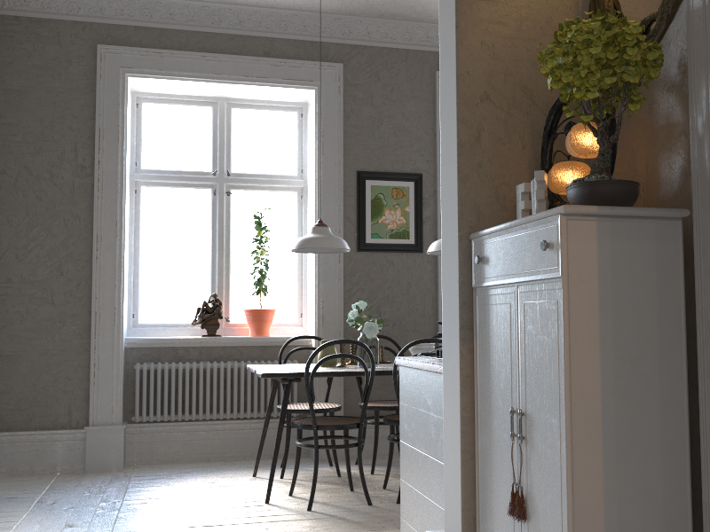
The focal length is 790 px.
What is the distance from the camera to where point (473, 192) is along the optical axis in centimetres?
257

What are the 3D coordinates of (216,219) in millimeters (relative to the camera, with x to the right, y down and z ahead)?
(-1062, -360, 6113)

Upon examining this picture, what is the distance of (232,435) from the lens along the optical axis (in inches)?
230

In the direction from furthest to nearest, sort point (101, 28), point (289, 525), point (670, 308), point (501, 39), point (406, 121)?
1. point (406, 121)
2. point (101, 28)
3. point (289, 525)
4. point (501, 39)
5. point (670, 308)

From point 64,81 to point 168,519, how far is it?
10.4 ft

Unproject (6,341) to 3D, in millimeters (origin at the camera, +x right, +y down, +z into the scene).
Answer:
(-2340, 510, 5390)

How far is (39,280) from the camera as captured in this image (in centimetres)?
546

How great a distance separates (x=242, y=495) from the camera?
4624 mm

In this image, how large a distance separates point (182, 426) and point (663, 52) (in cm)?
450

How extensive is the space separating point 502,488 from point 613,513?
1.42ft

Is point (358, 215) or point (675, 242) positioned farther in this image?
point (358, 215)

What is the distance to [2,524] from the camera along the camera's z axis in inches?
159

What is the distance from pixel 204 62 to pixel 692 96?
14.4ft

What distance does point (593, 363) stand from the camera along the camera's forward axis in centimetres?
191

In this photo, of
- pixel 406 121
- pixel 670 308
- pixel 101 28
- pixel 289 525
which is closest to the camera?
pixel 670 308

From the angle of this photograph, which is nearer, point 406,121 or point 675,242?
point 675,242

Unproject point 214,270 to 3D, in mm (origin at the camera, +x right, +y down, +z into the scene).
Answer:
(-1080, 37, 6100)

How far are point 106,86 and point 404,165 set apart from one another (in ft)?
7.31

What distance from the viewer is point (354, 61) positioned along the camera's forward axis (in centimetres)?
604

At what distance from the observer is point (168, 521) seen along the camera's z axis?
4.04m

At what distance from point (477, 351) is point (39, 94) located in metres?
4.25

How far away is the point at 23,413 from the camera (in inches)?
212
